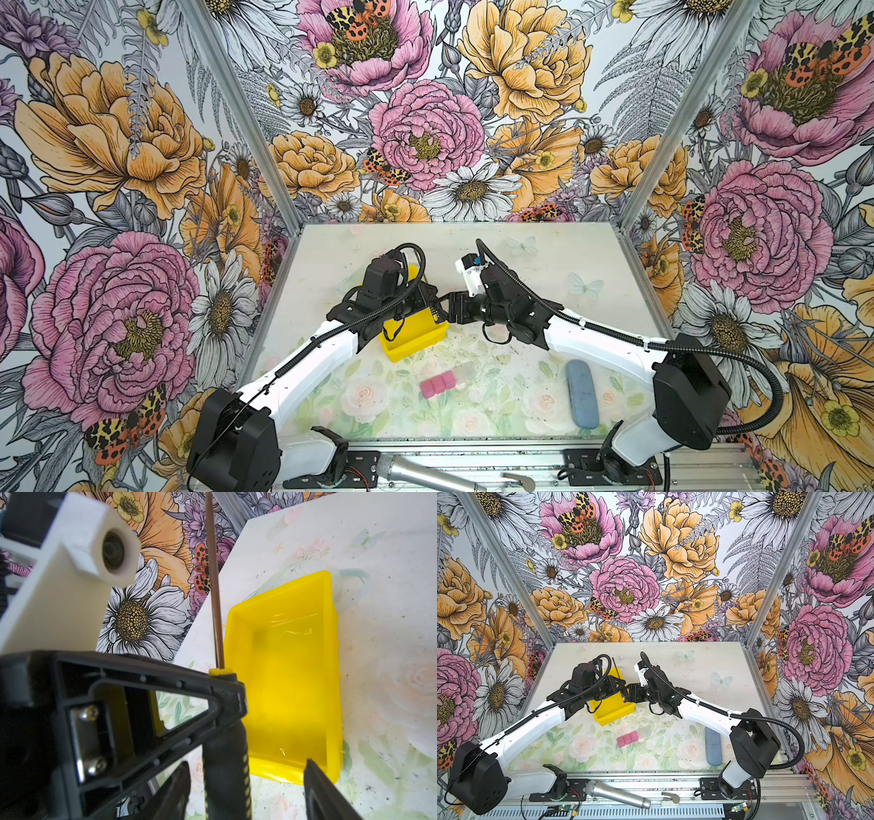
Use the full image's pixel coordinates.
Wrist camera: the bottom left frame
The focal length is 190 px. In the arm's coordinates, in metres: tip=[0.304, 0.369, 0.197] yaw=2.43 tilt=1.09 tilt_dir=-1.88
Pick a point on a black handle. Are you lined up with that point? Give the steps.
Black handle: at (227, 762)
Spot straight below the gripper: (244, 770)
Error right in the picture ≈ -0.006 m
Error up in the picture ≈ 0.003 m
Picture right, in the arm's axes = (cos(yaw), sin(yaw)) = (cos(2.43), sin(2.43)) = (-0.757, 0.653)
Picture up, in the arm's axes = (-sin(yaw), cos(yaw)) = (-0.653, -0.757)
Move = error right × picture right + error up × picture up = -0.006 × (-0.757, 0.653) + 0.003 × (-0.653, -0.757) = (0.003, -0.006) m
New position = tip + move = (0.304, 0.369) + (0.003, -0.006) = (0.307, 0.363) m
Length of the move = √(0.003² + (-0.006)²) = 0.007 m
Lined up (within 0.02 m)? 0.007 < 0.02, so yes
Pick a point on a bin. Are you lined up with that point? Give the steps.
Bin: at (288, 661)
Spot straight below the gripper: (244, 770)
Error right in the picture ≈ -0.043 m (measured parallel to the ground, though from here the point appears right of the landing spot)
Error up in the picture ≈ 0.151 m
Picture right, in the arm's axes = (cos(yaw), sin(yaw)) = (cos(2.43), sin(2.43)) = (-0.757, 0.653)
Picture up, in the arm's axes = (-sin(yaw), cos(yaw)) = (-0.653, -0.757)
Move = error right × picture right + error up × picture up = -0.043 × (-0.757, 0.653) + 0.151 × (-0.653, -0.757) = (-0.066, -0.142) m
New position = tip + move = (0.304, 0.369) + (-0.066, -0.142) = (0.238, 0.227) m
Length of the move = √((-0.066)² + (-0.142)²) = 0.157 m
Lined up (within 0.02 m)? 0.157 ≥ 0.02, so no
